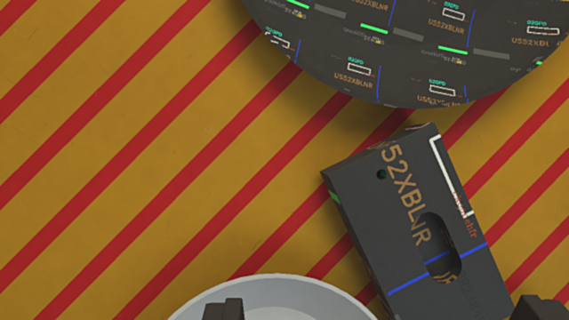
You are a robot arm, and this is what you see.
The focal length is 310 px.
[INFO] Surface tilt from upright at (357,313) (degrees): 54
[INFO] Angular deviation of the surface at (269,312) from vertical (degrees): 90
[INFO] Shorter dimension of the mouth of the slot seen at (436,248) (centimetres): 2
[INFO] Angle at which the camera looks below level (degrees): 85
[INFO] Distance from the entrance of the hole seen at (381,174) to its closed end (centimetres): 1
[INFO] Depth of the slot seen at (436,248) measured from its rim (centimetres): 1
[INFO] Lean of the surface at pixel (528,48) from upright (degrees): 61
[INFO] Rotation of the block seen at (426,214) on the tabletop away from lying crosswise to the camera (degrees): 64
